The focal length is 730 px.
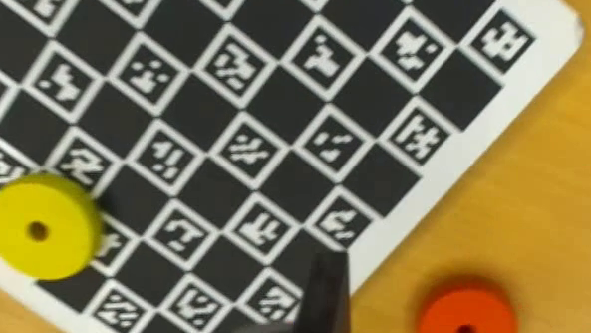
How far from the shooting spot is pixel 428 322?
0.853ft

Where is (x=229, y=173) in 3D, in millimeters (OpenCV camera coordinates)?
(-21, 3, 252)

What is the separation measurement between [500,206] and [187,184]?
10.9cm

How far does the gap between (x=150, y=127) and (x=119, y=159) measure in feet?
0.054

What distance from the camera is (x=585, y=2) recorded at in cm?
23.2

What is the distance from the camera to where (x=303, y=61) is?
0.769ft

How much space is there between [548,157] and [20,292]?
0.640 ft

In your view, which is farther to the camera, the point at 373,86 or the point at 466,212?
the point at 466,212

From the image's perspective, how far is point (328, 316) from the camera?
0.127m

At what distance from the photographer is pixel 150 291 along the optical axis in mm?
272

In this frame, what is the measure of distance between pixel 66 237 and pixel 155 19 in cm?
7.9

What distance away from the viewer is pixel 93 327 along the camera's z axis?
281 mm

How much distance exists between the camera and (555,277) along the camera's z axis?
25.9 cm

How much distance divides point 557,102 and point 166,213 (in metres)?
0.140

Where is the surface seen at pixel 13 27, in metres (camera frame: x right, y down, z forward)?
(-0.087, -0.044, 0.248)

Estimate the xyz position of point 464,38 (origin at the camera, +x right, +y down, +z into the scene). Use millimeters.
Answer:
(53, -40, 223)

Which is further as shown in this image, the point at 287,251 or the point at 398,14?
the point at 287,251

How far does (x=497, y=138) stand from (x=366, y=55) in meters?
0.057

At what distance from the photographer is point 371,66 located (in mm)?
231

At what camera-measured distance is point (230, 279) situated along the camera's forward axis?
0.869 ft
